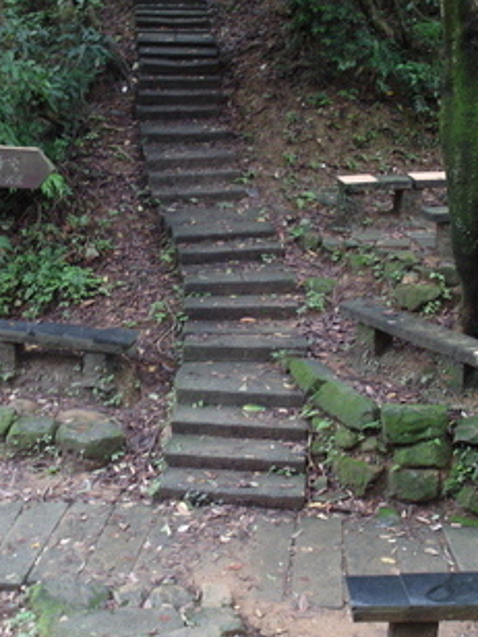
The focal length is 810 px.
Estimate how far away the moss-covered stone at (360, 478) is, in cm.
489.1
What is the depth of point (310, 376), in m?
5.533
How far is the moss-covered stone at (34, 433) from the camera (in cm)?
569.1
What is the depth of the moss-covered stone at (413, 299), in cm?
577.7
